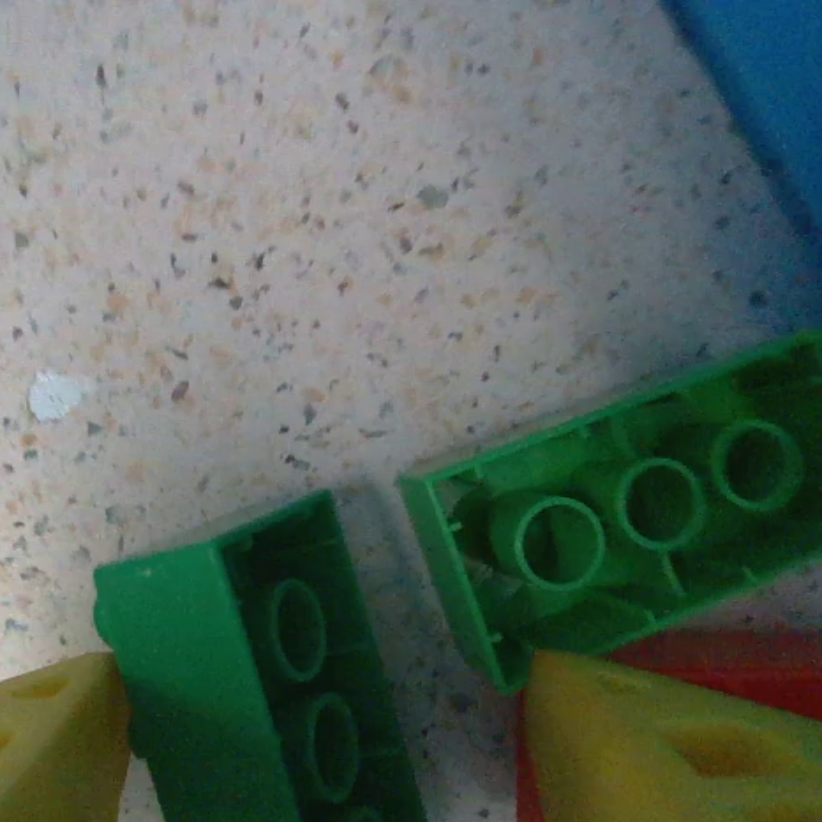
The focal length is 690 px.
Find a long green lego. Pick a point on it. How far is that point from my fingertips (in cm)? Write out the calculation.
Where the fingertips would meet: at (328, 686), depth ~ 9.3 cm
Long green lego: at (575, 537), depth ~ 10.0 cm
Ahead = object depth - fingertip depth = 10.0 - 9.3 = 0.7 cm
Right of the fingertips ~ 3.6 cm
Down from the fingertips ~ -1.9 cm
Total distance = sqrt(ahead**2 + right**2 + down**2) = sqrt(0.7**2 + 3.6**2 + (-1.9)**2) = 4.1 cm
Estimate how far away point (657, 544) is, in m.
0.098
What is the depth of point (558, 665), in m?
0.084
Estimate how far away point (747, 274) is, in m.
0.125
